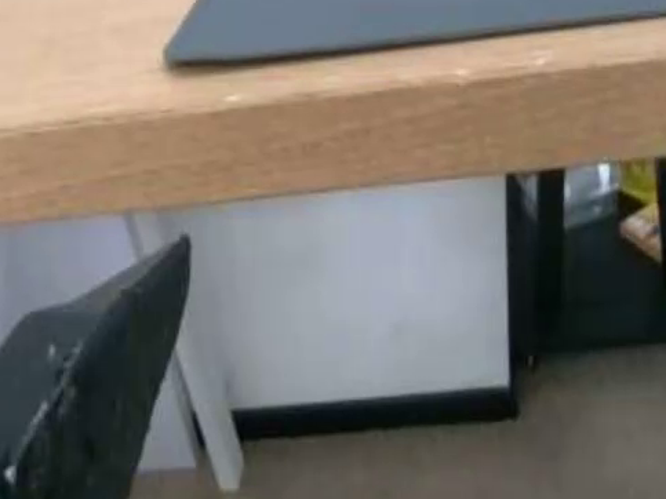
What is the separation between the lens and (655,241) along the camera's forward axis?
1.214 metres

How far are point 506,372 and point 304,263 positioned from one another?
1.165 ft

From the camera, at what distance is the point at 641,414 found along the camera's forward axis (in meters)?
1.051

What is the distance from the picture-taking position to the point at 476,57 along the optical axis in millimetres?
186

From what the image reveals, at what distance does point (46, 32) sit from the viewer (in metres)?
0.256

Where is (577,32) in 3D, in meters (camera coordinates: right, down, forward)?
(0.069, -0.046, 0.186)

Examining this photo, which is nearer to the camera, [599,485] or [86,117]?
[86,117]

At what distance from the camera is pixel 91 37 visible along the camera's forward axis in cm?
24.6

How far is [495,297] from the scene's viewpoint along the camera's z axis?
1021 millimetres

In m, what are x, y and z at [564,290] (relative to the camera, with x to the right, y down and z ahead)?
(0.426, 0.055, 1.197)

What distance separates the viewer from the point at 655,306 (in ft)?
3.711

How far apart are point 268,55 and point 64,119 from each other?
0.061m

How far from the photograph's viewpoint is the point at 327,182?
200 mm

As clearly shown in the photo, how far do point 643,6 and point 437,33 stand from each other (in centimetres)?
5.9

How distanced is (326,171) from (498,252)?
0.831m

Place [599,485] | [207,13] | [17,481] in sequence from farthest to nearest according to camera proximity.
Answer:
[599,485]
[207,13]
[17,481]

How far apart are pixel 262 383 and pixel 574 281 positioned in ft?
1.907

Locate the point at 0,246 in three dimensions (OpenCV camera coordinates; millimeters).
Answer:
(-495, -3, 1051)

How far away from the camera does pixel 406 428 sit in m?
1.127

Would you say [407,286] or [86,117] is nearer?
[86,117]

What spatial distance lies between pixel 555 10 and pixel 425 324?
2.882ft

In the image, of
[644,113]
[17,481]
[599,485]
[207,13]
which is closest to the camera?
[17,481]

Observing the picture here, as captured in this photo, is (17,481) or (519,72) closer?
(17,481)
